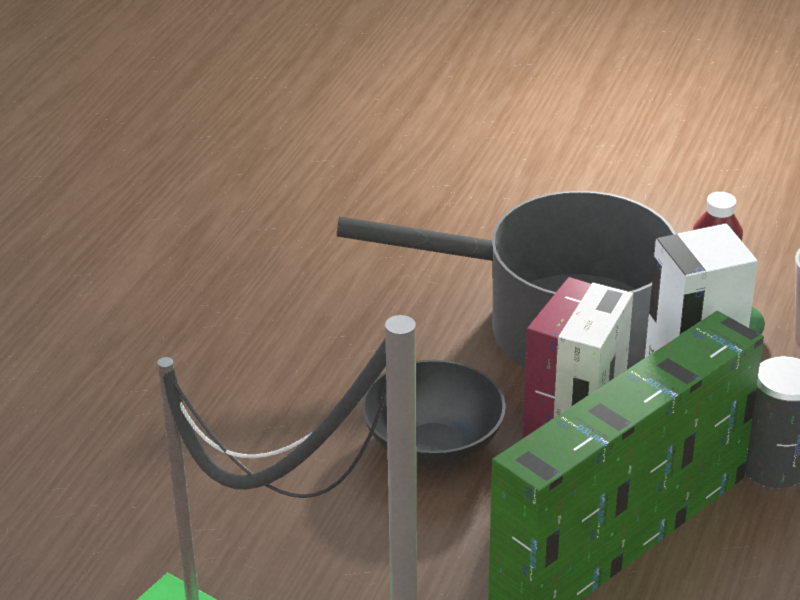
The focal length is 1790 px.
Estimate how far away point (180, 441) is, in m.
1.503
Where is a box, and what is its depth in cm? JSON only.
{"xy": [624, 465], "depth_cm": 160.0}
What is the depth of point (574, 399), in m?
1.725
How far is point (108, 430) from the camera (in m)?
1.857
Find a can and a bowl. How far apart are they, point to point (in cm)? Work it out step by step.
Can: at (776, 425), depth ≈ 172.5 cm
Bowl: at (444, 412), depth ≈ 186.2 cm
Offset across the image ≈ 31.6 cm
Depth offset = 186.2 − 172.5 = 13.7 cm
Straight-line distance = √(offset across the image² + depth offset²) = √(31.6² + 13.7²) = 34.4 cm
